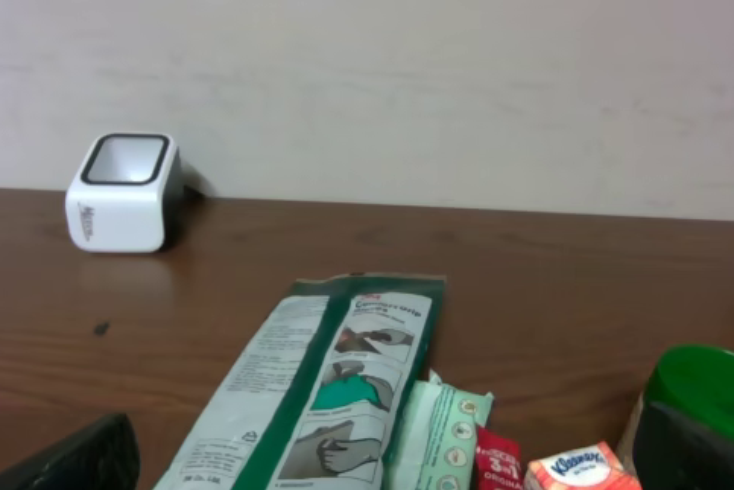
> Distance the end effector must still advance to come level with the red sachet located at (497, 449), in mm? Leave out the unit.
148
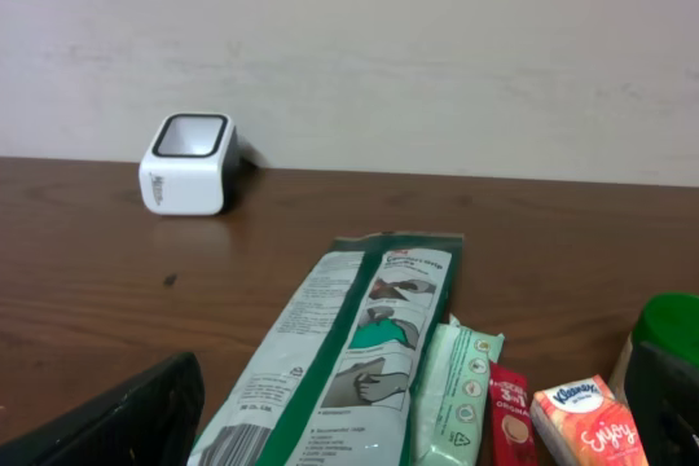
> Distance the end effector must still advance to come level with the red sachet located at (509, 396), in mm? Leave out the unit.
135
